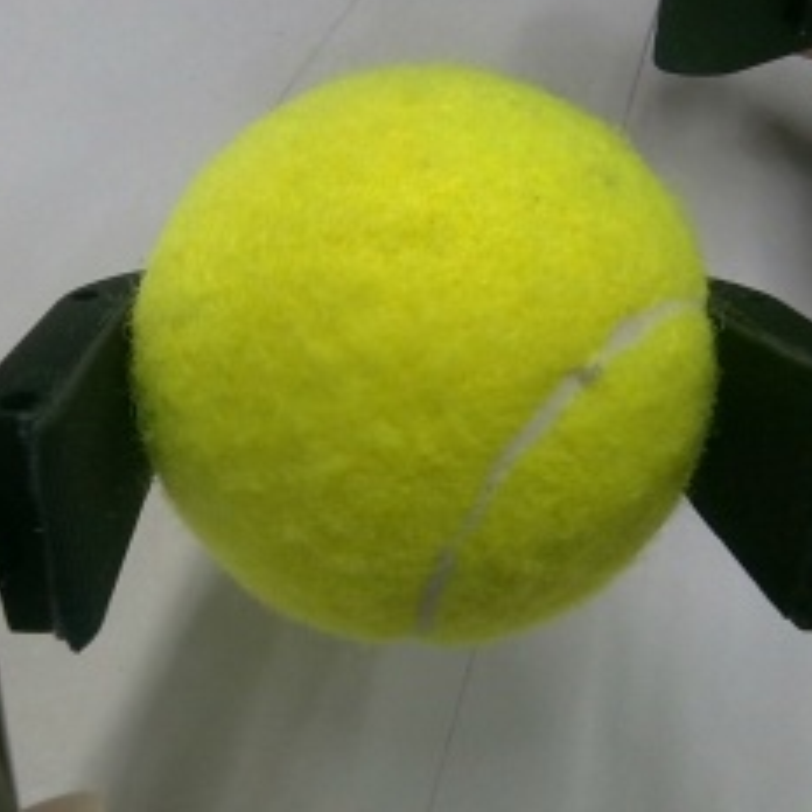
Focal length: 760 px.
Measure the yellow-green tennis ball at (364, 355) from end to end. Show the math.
True size ≈ 5.3 cm
Edges: (138, 355), (712, 355)
Apparent size = 712 − 138 = 574 px
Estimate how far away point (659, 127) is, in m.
0.241
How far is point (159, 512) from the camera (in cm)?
13.9
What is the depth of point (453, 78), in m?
0.067
